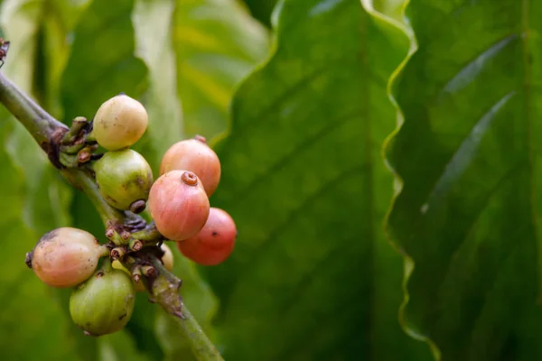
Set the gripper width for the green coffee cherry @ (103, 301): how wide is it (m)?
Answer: 0.01
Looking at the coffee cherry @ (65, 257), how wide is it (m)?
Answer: 0.01
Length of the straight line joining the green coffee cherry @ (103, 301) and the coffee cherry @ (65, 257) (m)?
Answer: 0.01
